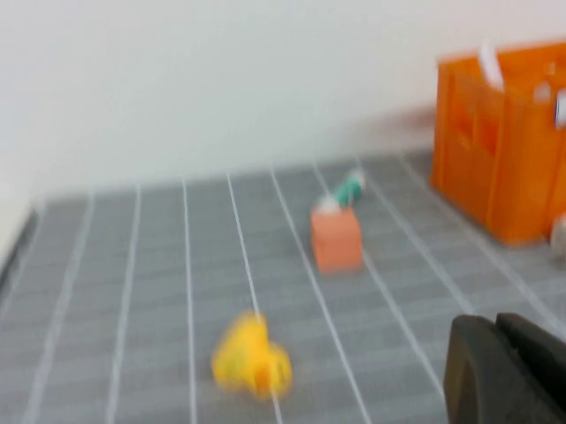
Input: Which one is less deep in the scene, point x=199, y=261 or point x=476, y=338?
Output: point x=476, y=338
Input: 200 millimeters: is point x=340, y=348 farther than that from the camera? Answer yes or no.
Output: Yes.
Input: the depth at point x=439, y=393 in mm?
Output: 333
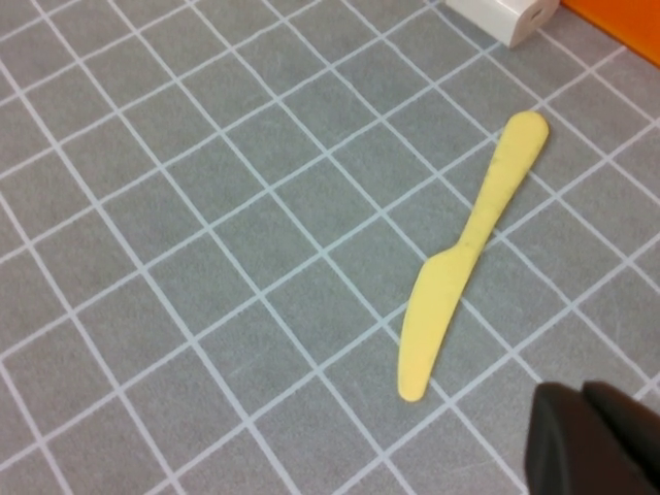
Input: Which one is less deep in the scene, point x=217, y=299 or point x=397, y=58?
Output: point x=217, y=299
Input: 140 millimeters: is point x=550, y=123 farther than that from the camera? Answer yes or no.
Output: Yes.
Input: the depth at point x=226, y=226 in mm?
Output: 324
